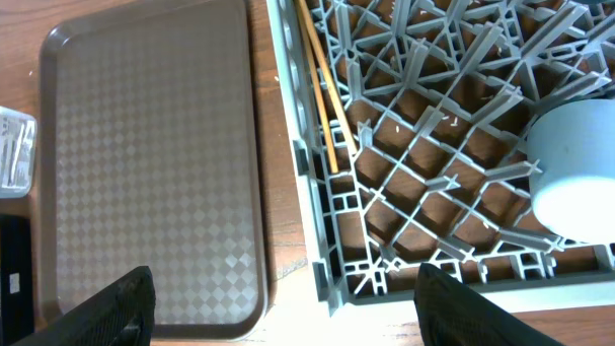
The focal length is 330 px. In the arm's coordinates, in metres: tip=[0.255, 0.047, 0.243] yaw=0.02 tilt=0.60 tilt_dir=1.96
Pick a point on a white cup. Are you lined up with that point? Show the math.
White cup: at (570, 139)
Where the gripper would land if lowered straight down: (347, 237)
Error right in the picture: about 0.160 m
Error up in the picture: about 0.076 m
Picture right, in the arm's axes = (cos(yaw), sin(yaw)) = (cos(0.02), sin(0.02)) = (1.000, 0.020)
Picture up, in the arm's axes = (-sin(yaw), cos(yaw)) = (-0.020, 1.000)
Move = error right * picture right + error up * picture up = 0.160 * (1.000, 0.020) + 0.076 * (-0.020, 1.000) = (0.158, 0.079) m
Target = tip + move = (0.255, 0.047) + (0.158, 0.079) = (0.413, 0.126) m
Distance to move = sqrt(0.158^2 + 0.079^2) = 0.177 m
Lined up (within 0.02 m)? 0.177 >= 0.02, so no
